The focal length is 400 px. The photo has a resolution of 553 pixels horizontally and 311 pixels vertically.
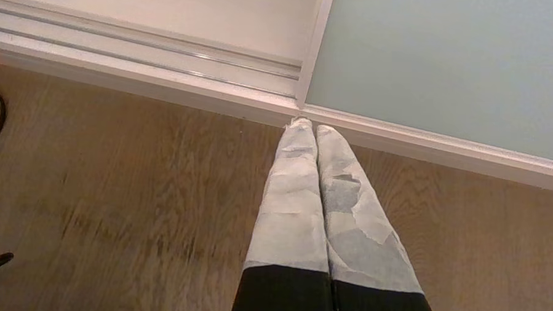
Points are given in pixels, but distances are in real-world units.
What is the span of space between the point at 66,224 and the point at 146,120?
242mm

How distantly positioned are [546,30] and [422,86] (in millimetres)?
179

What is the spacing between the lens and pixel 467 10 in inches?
18.55

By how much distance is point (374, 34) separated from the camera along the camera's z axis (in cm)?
53.7

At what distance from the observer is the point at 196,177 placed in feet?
2.50

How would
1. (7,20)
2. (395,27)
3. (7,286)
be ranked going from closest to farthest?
(395,27)
(7,286)
(7,20)

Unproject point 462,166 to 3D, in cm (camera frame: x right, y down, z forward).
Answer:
(38.2, 2.2, 80.6)

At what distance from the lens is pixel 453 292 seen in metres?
0.72

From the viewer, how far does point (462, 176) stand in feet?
2.65

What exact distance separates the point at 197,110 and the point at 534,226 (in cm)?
71.7

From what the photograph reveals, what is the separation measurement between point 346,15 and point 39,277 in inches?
25.74

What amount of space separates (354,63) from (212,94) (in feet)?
0.95

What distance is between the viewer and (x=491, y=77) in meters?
0.57

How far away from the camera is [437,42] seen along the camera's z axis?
526 millimetres

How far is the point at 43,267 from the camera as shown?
678mm

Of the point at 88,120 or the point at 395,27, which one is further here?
the point at 88,120

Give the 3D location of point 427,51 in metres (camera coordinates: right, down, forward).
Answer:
(0.209, -0.143, 0.546)

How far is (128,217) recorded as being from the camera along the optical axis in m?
0.72

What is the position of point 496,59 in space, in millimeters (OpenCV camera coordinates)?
(300, -131, 534)

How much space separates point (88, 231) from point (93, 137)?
0.610 ft

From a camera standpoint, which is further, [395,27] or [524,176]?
[524,176]

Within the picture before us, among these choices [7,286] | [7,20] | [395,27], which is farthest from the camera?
[7,20]

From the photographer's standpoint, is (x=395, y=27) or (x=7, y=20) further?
(x=7, y=20)
